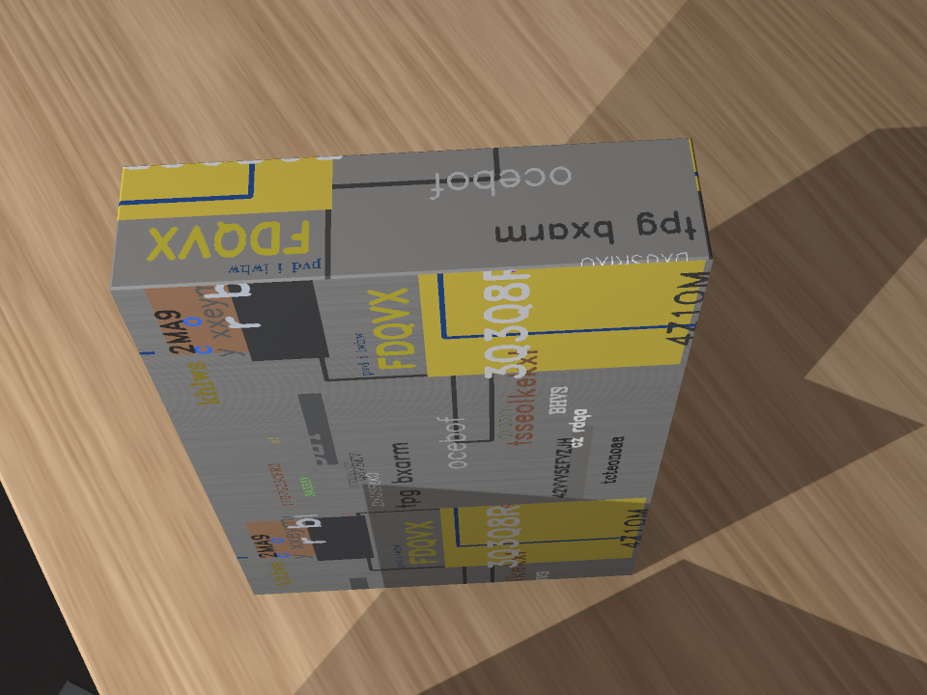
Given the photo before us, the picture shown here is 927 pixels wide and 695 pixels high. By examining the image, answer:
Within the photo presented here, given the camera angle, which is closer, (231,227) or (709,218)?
(231,227)

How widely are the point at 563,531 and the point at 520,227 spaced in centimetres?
22.9

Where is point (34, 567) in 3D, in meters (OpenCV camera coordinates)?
(-0.525, 0.269, 1.574)

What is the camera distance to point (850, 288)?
758mm

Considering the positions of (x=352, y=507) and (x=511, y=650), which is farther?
(x=511, y=650)

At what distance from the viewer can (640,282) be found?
429 millimetres

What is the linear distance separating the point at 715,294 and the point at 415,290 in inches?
14.55

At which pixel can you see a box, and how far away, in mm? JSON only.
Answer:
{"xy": [420, 352], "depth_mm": 462}

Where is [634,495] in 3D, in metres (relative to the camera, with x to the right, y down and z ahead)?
(0.077, 0.067, 0.581)

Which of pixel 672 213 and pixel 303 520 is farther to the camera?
pixel 303 520

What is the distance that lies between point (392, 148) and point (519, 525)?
0.308 meters

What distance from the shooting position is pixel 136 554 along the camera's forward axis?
683 mm

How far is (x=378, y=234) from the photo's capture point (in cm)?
42.6

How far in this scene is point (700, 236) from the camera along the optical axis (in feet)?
1.387

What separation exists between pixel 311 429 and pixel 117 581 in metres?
0.225

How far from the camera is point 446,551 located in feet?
2.065

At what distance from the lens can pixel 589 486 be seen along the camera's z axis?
57.1 centimetres

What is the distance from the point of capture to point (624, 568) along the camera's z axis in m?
0.661
